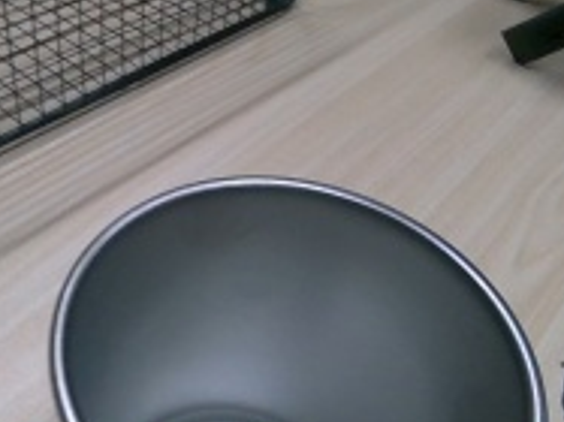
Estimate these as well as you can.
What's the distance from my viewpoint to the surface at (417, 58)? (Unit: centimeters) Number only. 41.7
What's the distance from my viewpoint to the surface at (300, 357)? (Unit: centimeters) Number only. 18.6
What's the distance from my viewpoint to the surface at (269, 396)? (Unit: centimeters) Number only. 19.1
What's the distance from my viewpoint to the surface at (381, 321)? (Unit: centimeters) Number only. 17.6
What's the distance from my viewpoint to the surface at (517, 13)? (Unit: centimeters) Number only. 48.7
